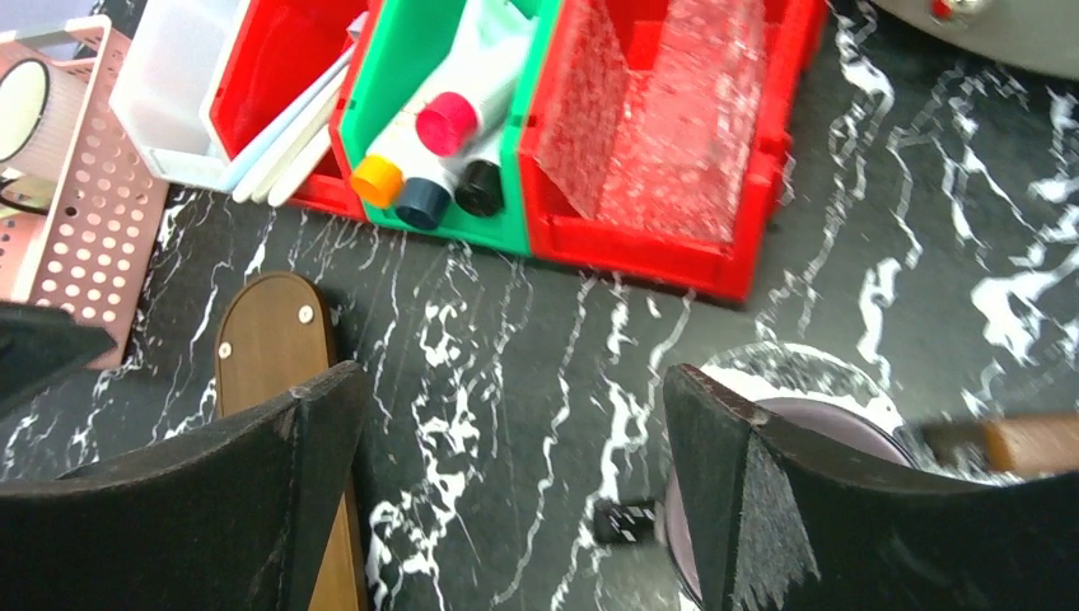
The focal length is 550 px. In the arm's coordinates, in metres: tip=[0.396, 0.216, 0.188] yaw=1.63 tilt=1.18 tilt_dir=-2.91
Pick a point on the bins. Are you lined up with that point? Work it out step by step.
Bins: at (636, 237)
Spot straight below the gripper: (643, 419)
Error right in the image ≈ 0.012 m
Error up in the image ≈ 0.087 m
Image right, in the arm's axes = (cos(yaw), sin(yaw)) = (cos(1.63), sin(1.63)) = (-0.059, 0.998)
Image up, in the arm's axes = (-sin(yaw), cos(yaw)) = (-0.998, -0.059)
Move = error right × image right + error up × image up = 0.012 × (-0.059, 0.998) + 0.087 × (-0.998, -0.059) = (-0.088, 0.007) m
New position = tip + move = (0.396, 0.216) + (-0.088, 0.007) = (0.308, 0.223) m
Length of the move = √((-0.088)² + 0.007²) = 0.088 m
Lined up (within 0.02 m)? 0.088 ≥ 0.02, so no
